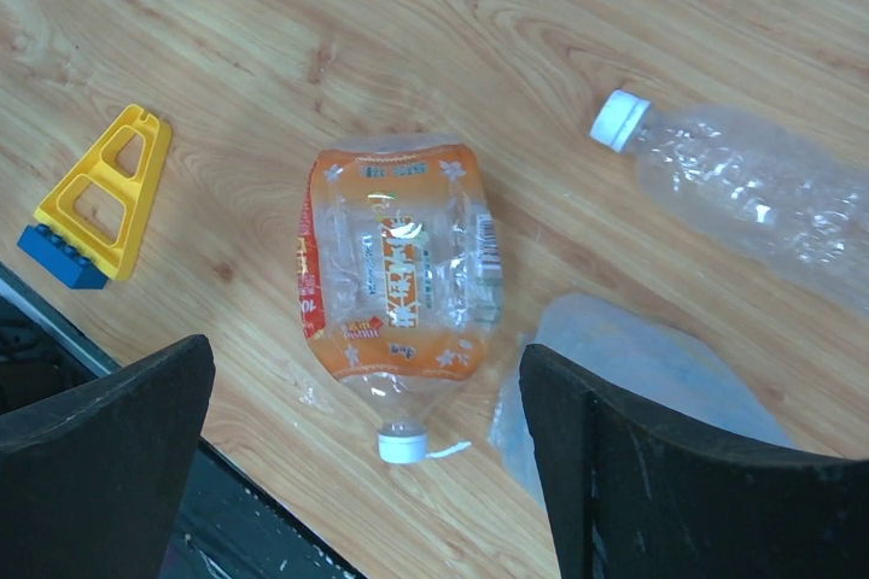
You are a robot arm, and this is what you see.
Would the white cap at (622, 111) get closer to the centre if the camera's view shifted right?
A) yes
B) no
Answer: A
For the bottle at (750, 181) to come early in a sideways sweep across the picture, which side should the sweep start on, left or right?
A) left
B) right
Answer: B
If the hand sits mid-frame, which side of it, right or left, has less room to spare because of the white cap at (622, 111)?
A) left
B) right
Answer: B
